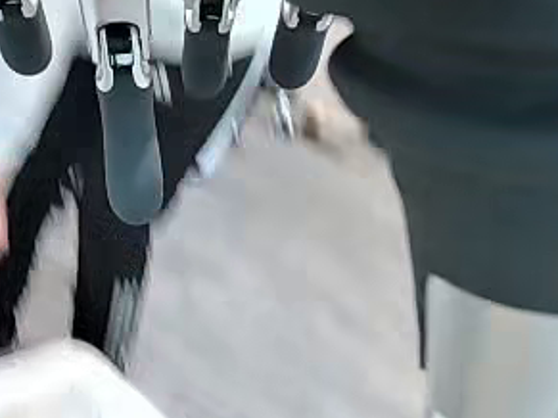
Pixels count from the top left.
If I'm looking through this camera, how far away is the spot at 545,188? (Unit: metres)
It's about 0.076 m away.
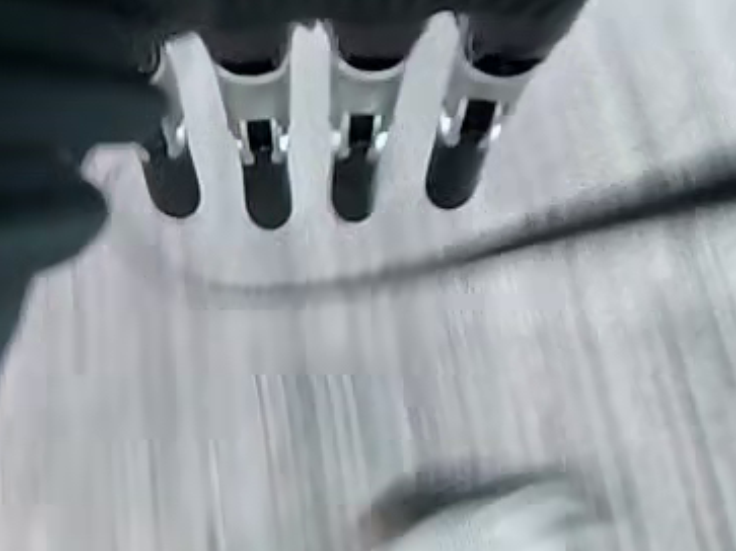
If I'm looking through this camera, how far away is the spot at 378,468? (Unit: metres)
It's about 0.488 m away.
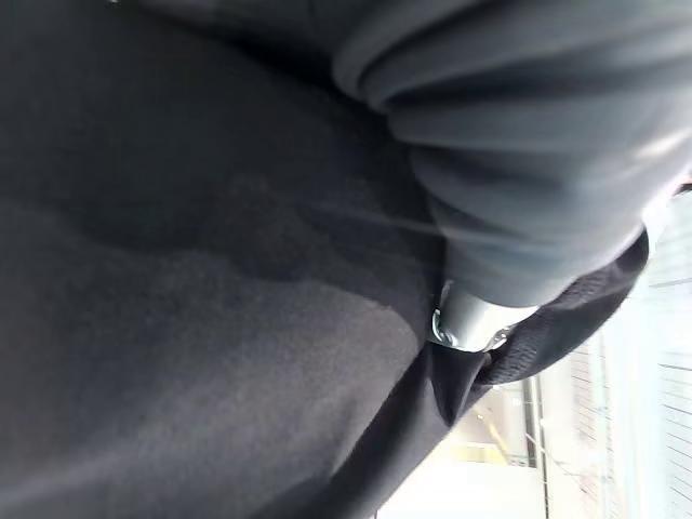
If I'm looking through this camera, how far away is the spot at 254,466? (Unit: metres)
It's about 0.076 m away.
